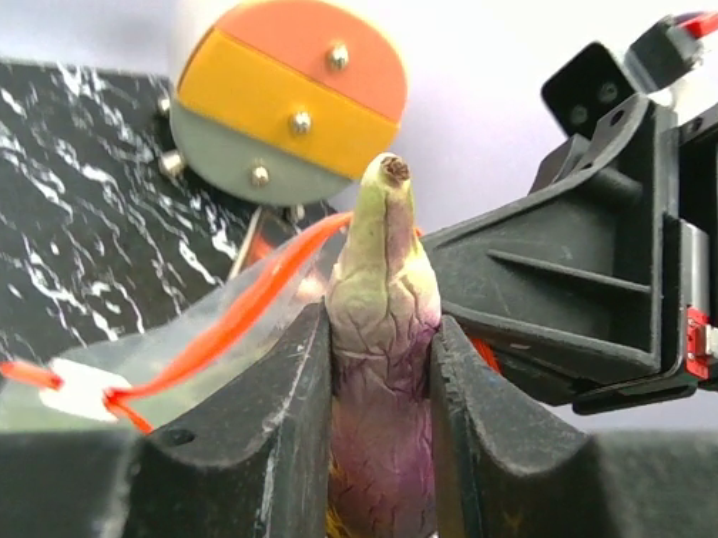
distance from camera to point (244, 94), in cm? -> 58.7 cm.
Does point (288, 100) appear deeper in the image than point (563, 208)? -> Yep.
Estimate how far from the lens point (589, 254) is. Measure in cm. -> 18.5 cm.
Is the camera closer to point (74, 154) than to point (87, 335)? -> Nope.
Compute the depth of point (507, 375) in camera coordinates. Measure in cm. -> 18.7 cm.
